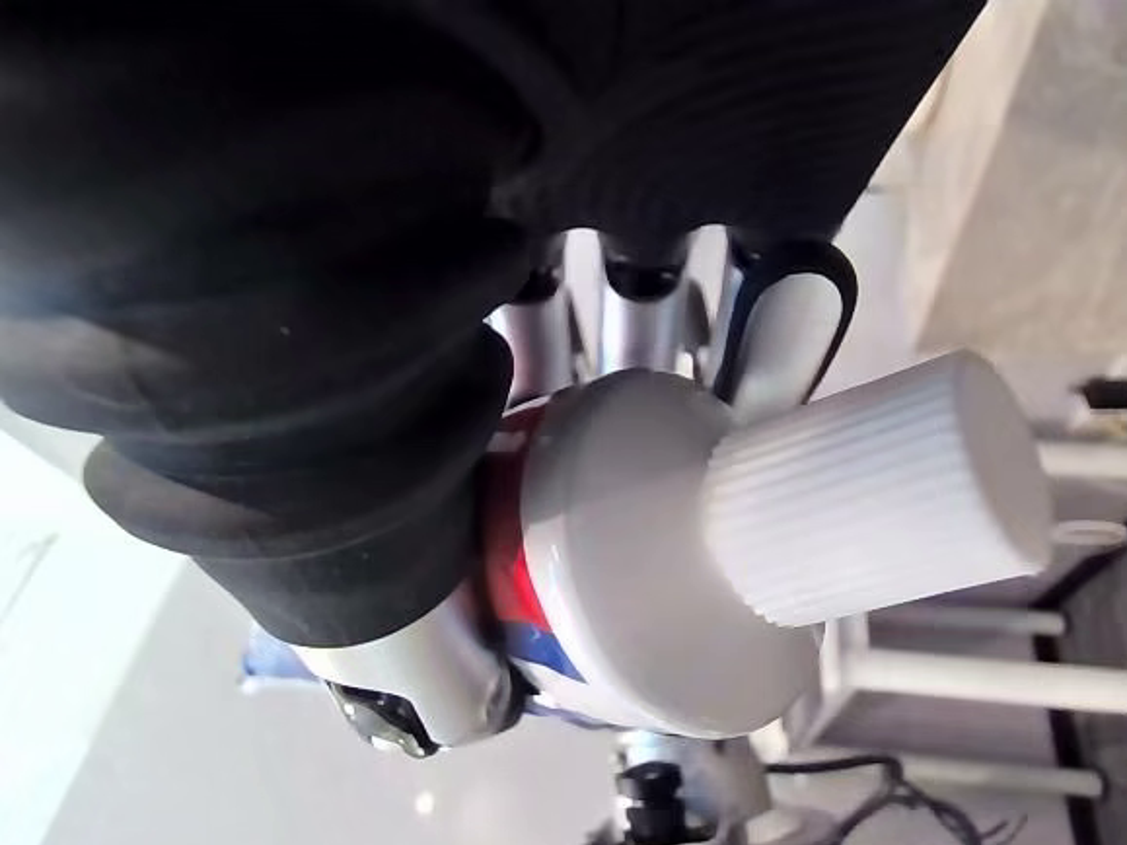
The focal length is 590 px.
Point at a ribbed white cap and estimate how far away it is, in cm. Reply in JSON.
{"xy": [874, 514], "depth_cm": 6.9}
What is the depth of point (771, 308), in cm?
10.0
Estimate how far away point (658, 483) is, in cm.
8.0
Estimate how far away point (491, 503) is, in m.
0.08
